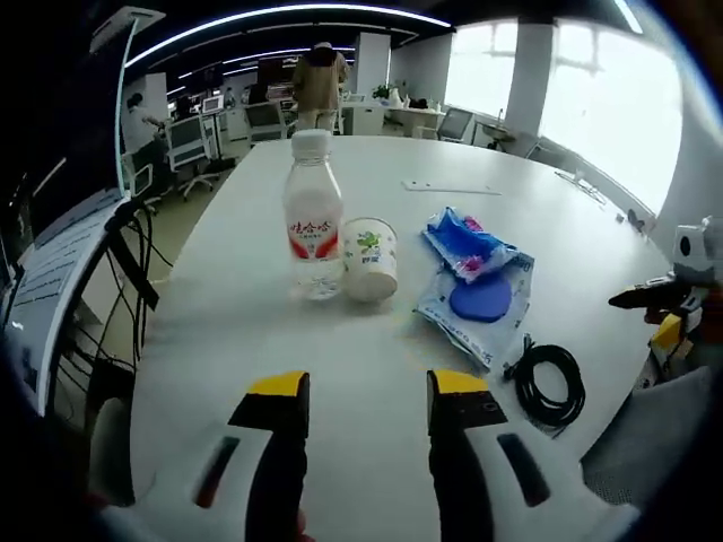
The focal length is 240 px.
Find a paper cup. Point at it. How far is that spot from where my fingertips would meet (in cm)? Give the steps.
Where the fingertips would meet: pixel (364, 360), depth ≈ 12.4 cm
Paper cup: pixel (367, 237), depth ≈ 25.5 cm
Ahead = object depth - fingertip depth = 25.5 - 12.4 = 13.1 cm
Right of the fingertips ≈ 0.1 cm
Down from the fingertips ≈ -8.4 cm
Total distance = sqrt(ahead^2 + right^2 + down^2) = sqrt(13.1^2 + 0.1^2 + (-8.4)^2) = 15.6 cm
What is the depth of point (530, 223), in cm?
45.6
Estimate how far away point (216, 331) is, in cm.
21.7
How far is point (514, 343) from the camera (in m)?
0.229
